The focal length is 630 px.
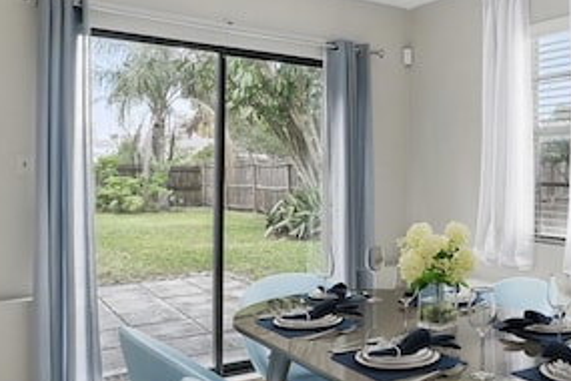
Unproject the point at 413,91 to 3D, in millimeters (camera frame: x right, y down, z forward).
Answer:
(1022, -786, 4822)

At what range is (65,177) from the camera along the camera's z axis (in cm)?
361

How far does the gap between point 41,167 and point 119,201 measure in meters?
0.57

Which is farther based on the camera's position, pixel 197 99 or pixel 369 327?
pixel 197 99

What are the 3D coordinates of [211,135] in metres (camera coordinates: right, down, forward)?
(-0.45, -0.37, 4.26)

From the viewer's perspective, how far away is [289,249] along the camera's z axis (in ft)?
15.0

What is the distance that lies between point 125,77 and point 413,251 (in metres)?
2.38

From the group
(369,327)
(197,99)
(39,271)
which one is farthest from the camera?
(197,99)

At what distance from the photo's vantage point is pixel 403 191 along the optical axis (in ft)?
15.9

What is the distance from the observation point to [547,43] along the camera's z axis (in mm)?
3692

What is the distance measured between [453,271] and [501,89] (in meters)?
1.93

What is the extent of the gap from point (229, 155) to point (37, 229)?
1240mm

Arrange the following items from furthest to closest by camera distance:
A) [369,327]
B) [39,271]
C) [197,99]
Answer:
1. [197,99]
2. [39,271]
3. [369,327]

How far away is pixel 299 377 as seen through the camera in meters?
2.91

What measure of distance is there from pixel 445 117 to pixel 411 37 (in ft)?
2.54

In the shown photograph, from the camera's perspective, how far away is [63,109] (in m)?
3.61

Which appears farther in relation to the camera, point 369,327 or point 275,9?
point 275,9

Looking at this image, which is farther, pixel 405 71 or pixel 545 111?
pixel 405 71

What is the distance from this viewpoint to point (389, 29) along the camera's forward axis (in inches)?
187

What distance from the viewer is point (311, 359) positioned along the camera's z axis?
206cm

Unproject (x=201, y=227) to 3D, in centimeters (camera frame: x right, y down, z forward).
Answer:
(-51, 23, 425)

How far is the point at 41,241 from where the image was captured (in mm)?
3564

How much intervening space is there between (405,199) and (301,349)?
2.87 meters
